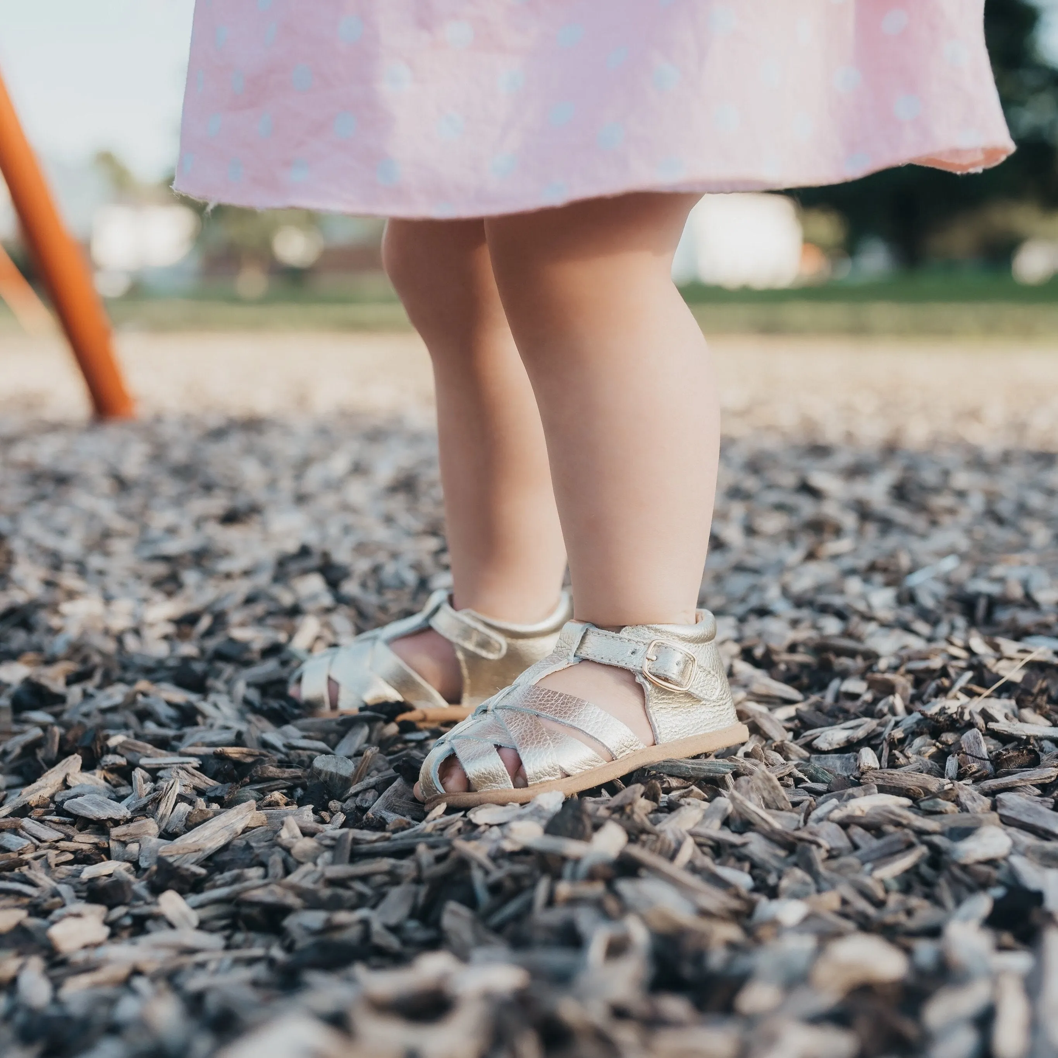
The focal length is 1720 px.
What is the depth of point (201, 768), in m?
0.770
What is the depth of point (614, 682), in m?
0.699
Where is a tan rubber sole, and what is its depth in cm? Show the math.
Position in the image: (601, 775)
Edges: (426, 806), (747, 733)
Size in pixels = √((747 − 426)² + (806 − 733)²) = 329 px
True size ≈ 13.1 cm
Distance = focal length × true size ÷ size in pixels = 1720 × 13.1 ÷ 329 = 68.5 cm
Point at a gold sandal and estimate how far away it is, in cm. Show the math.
Position in the image: (568, 760)
Edges: (419, 779), (724, 668)
Size in pixels = √((724 − 419)² + (779 − 668)²) = 325 px
True size ≈ 13.1 cm
Distance = focal length × true size ÷ size in pixels = 1720 × 13.1 ÷ 325 = 69.3 cm
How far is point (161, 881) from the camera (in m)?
0.653
